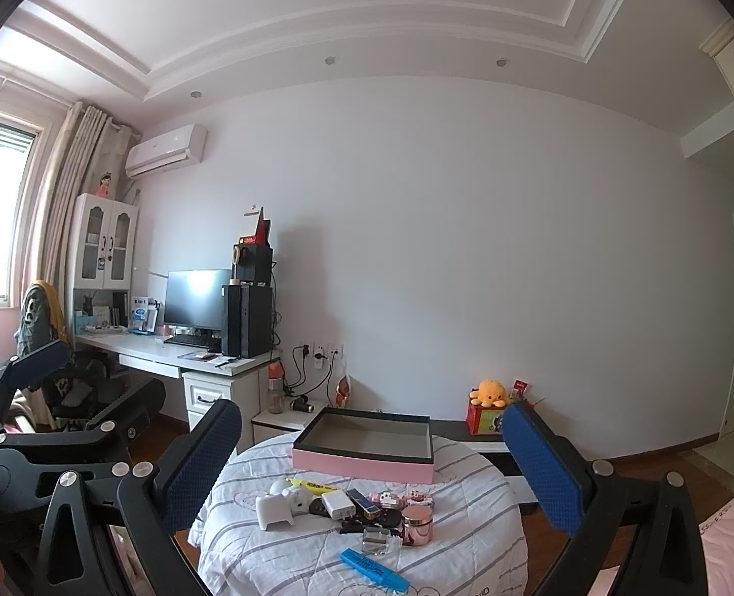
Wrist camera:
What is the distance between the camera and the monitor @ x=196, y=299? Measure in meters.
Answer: 1.694 meters
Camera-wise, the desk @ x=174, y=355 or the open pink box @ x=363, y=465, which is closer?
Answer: the open pink box
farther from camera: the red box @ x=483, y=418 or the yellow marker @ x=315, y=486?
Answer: the red box
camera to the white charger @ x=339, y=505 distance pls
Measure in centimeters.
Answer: 40.0 centimeters
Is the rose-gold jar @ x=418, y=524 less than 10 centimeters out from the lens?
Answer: no
